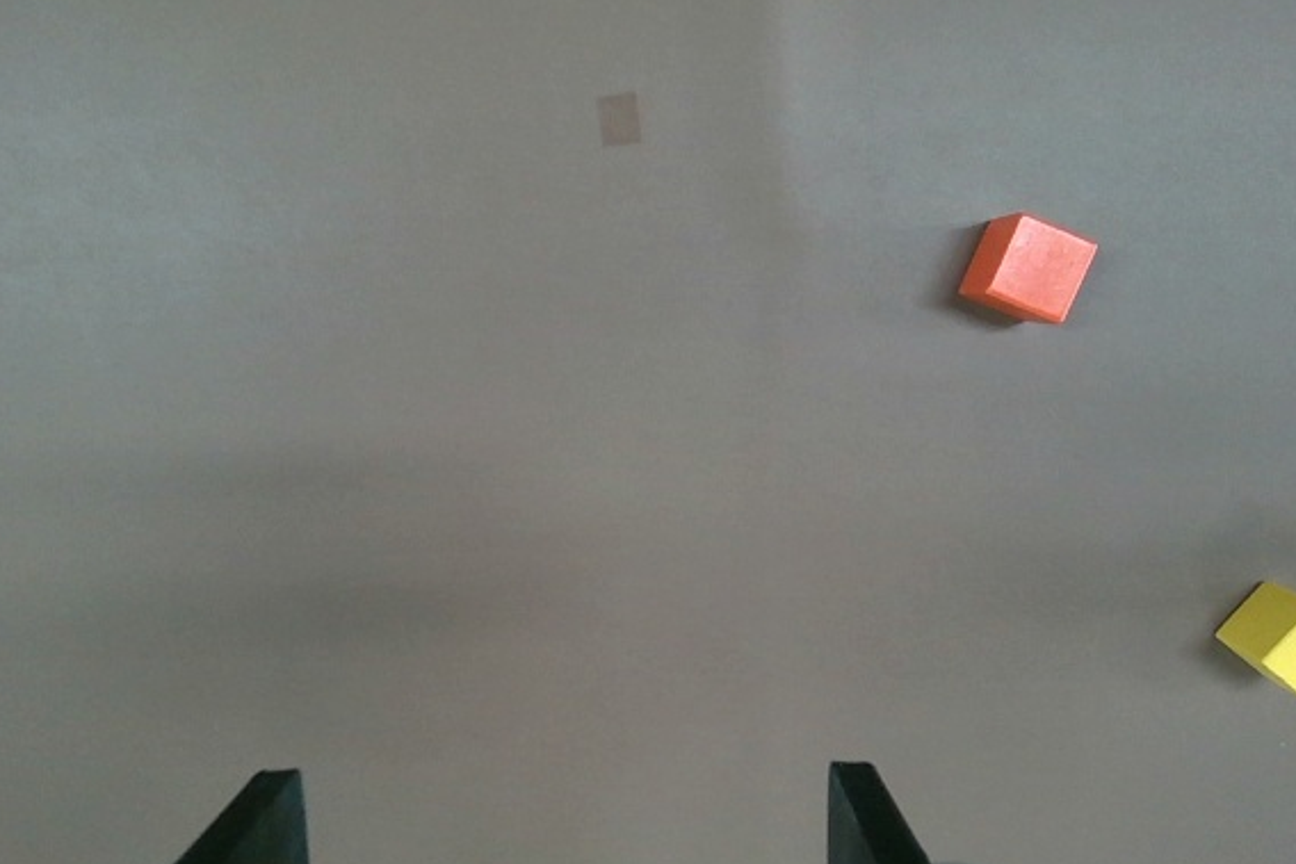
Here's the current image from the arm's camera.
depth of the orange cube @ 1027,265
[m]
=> 0.495 m.
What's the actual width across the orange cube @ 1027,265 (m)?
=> 0.061 m.
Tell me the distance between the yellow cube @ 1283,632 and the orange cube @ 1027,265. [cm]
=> 28.3 cm.
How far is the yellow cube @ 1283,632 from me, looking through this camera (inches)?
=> 21.2 in.
